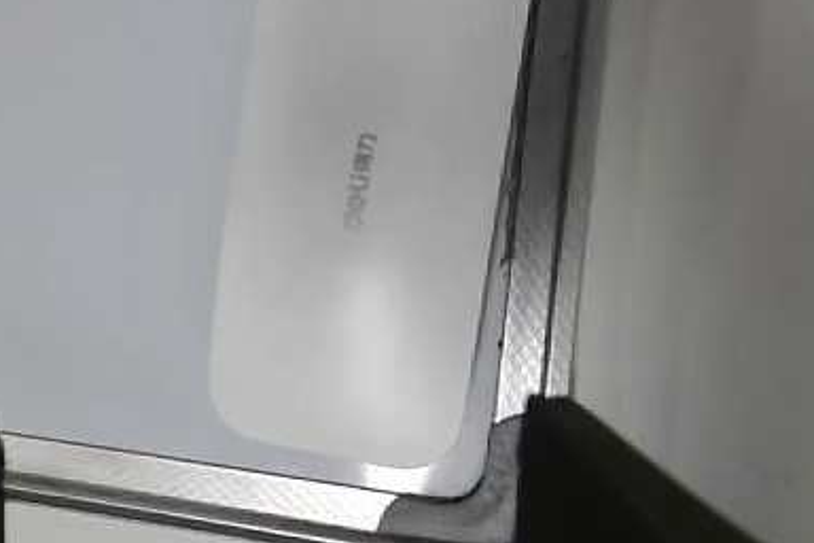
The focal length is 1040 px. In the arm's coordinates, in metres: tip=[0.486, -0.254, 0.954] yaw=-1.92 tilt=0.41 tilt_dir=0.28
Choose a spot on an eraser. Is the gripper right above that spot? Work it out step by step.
Eraser: at (369, 194)
Spot straight below the gripper: (378, 309)
Gap right in the image ≈ -0.002 m
Gap up in the image ≈ 0.027 m
Image right, in the arm's axes = (cos(yaw), sin(yaw)) = (cos(-1.92), sin(-1.92)) = (-0.342, -0.940)
Image up, in the arm's axes = (-sin(yaw), cos(yaw)) = (0.940, -0.342)
Move = gap right × image right + gap up × image up = -0.002 × (-0.342, -0.940) + 0.027 × (0.940, -0.342) = (0.026, -0.007) m
Goal = tip + move = (0.486, -0.254) + (0.026, -0.007) = (0.512, -0.261) m
Length of the move = √(0.026² + (-0.007)²) = 0.027 m
Lined up (within 0.02 m)? 0.027 ≥ 0.02, so no
